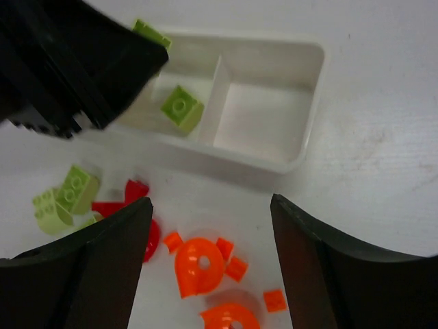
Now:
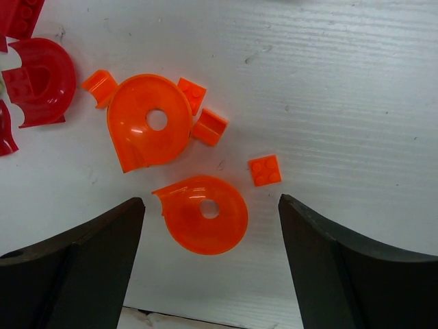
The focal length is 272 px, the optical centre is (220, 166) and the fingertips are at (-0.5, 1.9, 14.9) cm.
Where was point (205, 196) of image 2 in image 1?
[233, 318]
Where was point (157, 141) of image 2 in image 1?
[203, 278]
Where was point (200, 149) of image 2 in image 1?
[231, 284]
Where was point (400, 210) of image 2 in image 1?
out of view
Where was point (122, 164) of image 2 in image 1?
[181, 293]
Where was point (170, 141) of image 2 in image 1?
[210, 277]
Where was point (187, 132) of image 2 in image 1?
[221, 272]
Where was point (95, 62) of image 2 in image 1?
[170, 226]
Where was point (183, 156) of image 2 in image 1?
[219, 289]
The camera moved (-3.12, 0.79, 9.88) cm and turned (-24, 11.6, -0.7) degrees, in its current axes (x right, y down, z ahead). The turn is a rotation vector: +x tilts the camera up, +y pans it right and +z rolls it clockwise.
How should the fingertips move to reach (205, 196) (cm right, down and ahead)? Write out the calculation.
Match in image 1: (233, 318)
Lens distortion: small
Corrected for the turn = (233, 318) rotated by (24, -11.6, 0.7) degrees = (178, 191)
Shift in x = 178 − 205 = -27 px
Pixels from centre = 178 − 220 = -42 px
Depth = (focal length × move right − pixels from centre × move ahead) ÷ shift = (272 × (-3.12) − (-42) × 9.88) ÷ (-27) = (-848.64 − (-414.96)) ÷ (-27) = -433.68 ÷ (-27) = 16.1 cm
Right of the camera = (x − centre x) × depth ÷ focal length = (205 − 220) × 16.1 ÷ 272 = -0.9 cm
Down from the camera = (y − centre y) × depth ÷ focal length = (196 − 166) × 16.1 ÷ 272 = 1.8 cm
From the fingertips = (right, down, depth) − fingertips = (-0.9, 1.8, 16.1) − (-0.5, 1.9, 14.9) = (-0.4, -0.1, 1.2) cm
Would the fingertips close on that exact spot? maybe
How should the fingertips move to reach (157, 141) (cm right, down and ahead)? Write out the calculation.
Match in image 1: (203, 278)
Lens distortion: small, but there's too little parallax to triangulate reliably
Depth ≈ 15.1 cm
Right of the camera = (x − centre x) × depth ÷ focal length = (157 − 220) × 15.1 ÷ 272 = -3.5 cm
Down from the camera = (y − centre y) × depth ÷ focal length = (141 − 166) × 15.1 ÷ 272 = -1.4 cm
From the fingertips = (right, down, depth) − fingertips = (-3.5, -1.4, 15.1) − (-0.5, 1.9, 14.9) = (-3.0, -3.3, 0.2) cm
Would the fingertips close on that exact spot? no
